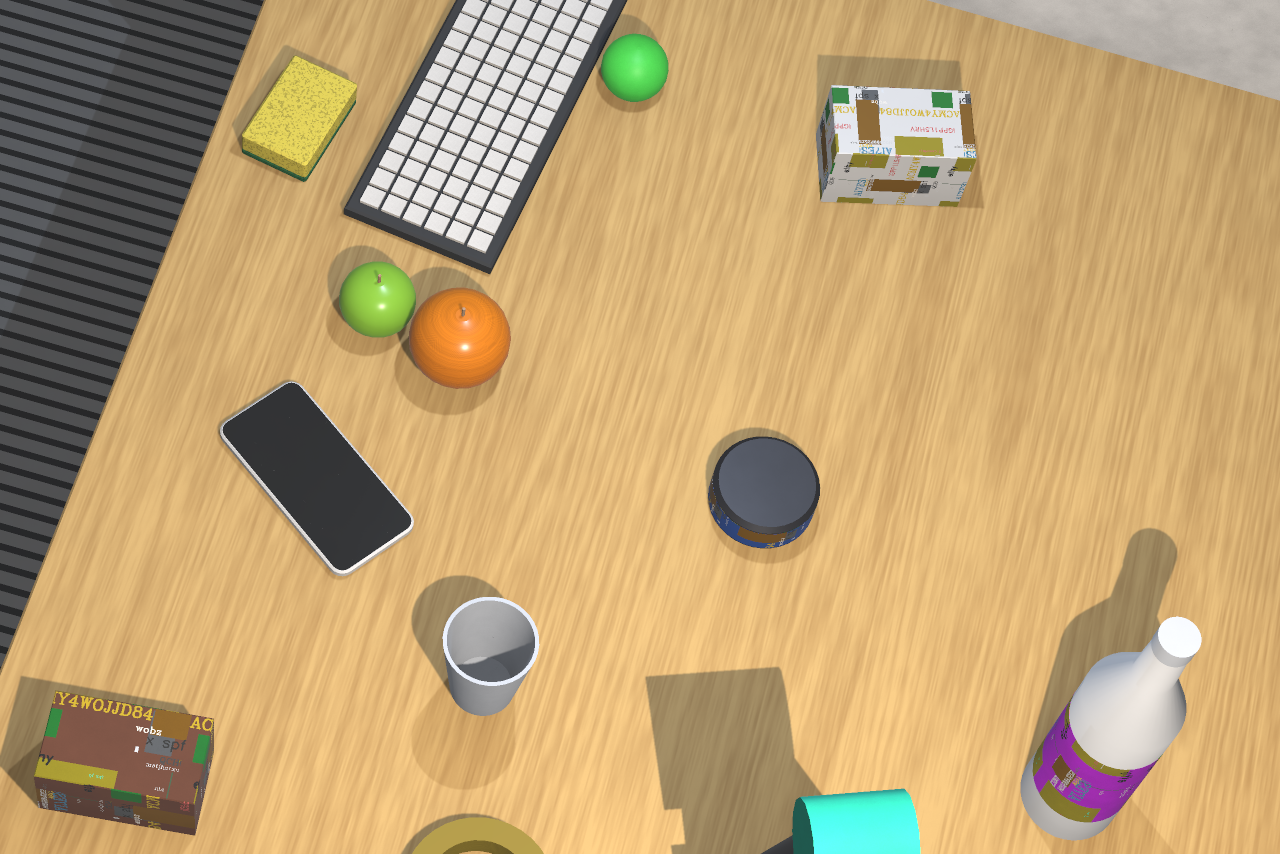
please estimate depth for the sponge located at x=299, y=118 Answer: 8 ft.
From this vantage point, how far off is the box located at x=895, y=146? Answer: 8 ft.
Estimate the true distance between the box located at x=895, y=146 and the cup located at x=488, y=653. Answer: 2 ft.
